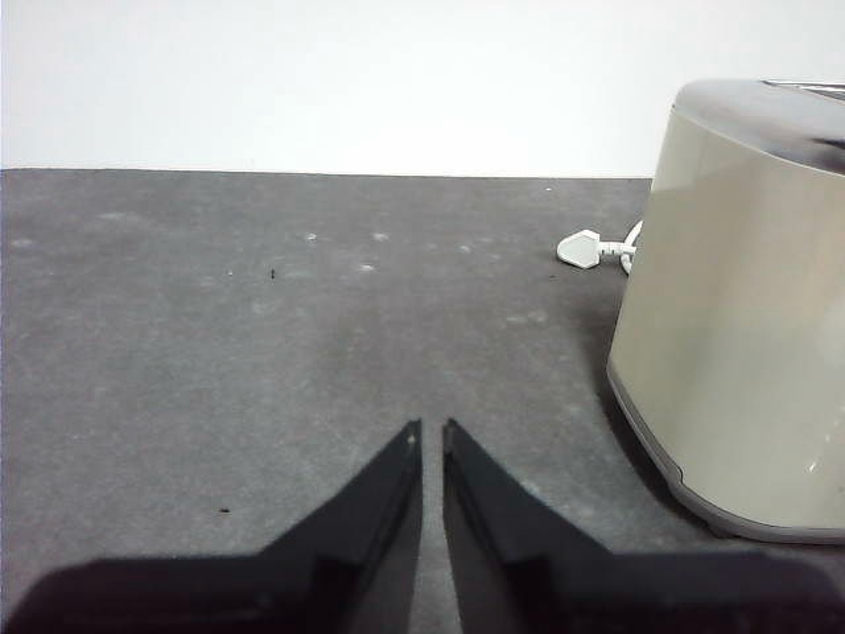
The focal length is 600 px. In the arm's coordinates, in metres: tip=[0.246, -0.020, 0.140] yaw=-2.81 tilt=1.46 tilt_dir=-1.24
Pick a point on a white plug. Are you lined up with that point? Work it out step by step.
White plug: pixel (581, 246)
Going straight down, the gripper lands: below the image
Error right in the image ≈ 0.136 m
Error up in the image ≈ 0.408 m
Image right, in the arm's axes = (cos(yaw), sin(yaw)) = (cos(-2.81), sin(-2.81)) = (-0.946, -0.326)
Image up, in the arm's axes = (-sin(yaw), cos(yaw)) = (0.326, -0.946)
Move = error right · image right + error up · image up = 0.136 · (-0.946, -0.326) + 0.408 · (0.326, -0.946) = (0.004, -0.430) m
New position = tip + move = (0.246, -0.020) + (0.004, -0.430) = (0.250, -0.450) m
Length of the move = √(0.004² + (-0.430)²) = 0.430 m
Lined up (within 0.02 m)? 0.430 ≥ 0.02, so no
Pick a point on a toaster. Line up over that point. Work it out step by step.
Toaster: pixel (740, 304)
Going straight down, the gripper lands: below the image
Error right in the image ≈ 0.118 m
Error up in the image ≈ 0.115 m
Image right, in the arm's axes = (cos(yaw), sin(yaw)) = (cos(-2.81), sin(-2.81)) = (-0.946, -0.326)
Image up, in the arm's axes = (-sin(yaw), cos(yaw)) = (0.326, -0.946)
Move = error right · image right + error up · image up = 0.118 · (-0.946, -0.326) + 0.115 · (0.326, -0.946) = (-0.074, -0.147) m
New position = tip + move = (0.246, -0.020) + (-0.074, -0.147) = (0.172, -0.167) m
Length of the move = √((-0.074)² + (-0.147)²) = 0.165 m
Already lined up (within 0.02 m)? 0.165 ≥ 0.02, so no
